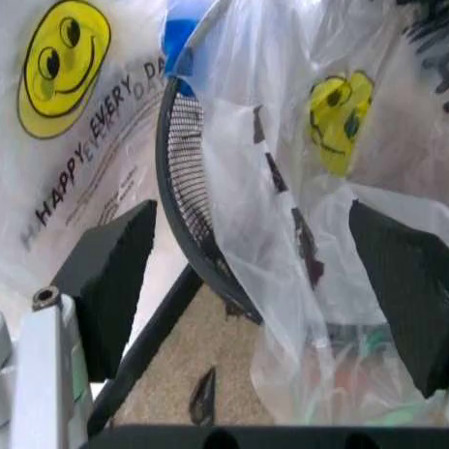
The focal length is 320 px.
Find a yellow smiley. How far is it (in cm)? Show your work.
Location: (69, 44)
Edge pixels: (26, 57), (94, 82)
Size in the image = √((94 - 26)² + (82 - 57)²) = 72 px
Actual size ≈ 6.6 cm
Depth = focal length · actual size / size in the image = 320 · 6.6 / 72 = 29.3 cm
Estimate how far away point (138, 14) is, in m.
0.29
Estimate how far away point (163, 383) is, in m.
0.52
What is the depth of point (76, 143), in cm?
30.9
